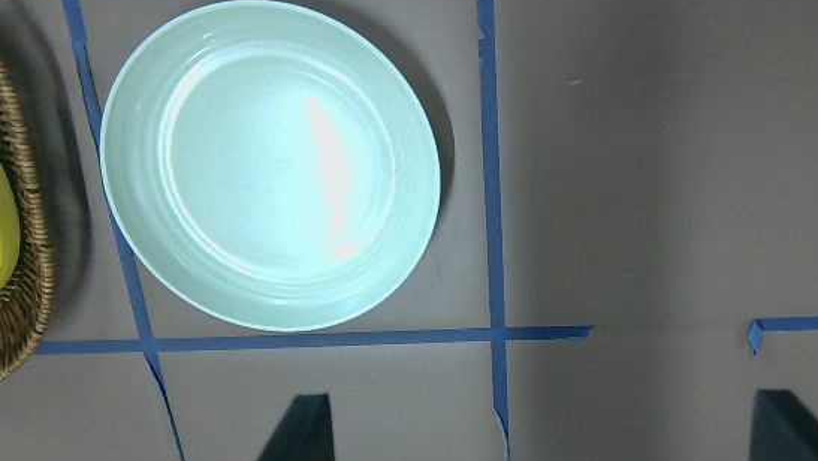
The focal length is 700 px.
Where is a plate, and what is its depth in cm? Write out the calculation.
Location: (271, 159)
Edge pixels: (102, 165), (438, 165)
Apparent size = 438 - 102 = 336 px
Actual size ~ 19.8 cm
Depth = focal length * actual size / apparent size = 700 * 19.8 / 336 = 41.2 cm
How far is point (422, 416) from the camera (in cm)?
49.4
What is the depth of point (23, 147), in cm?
39.3
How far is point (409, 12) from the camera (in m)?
0.398
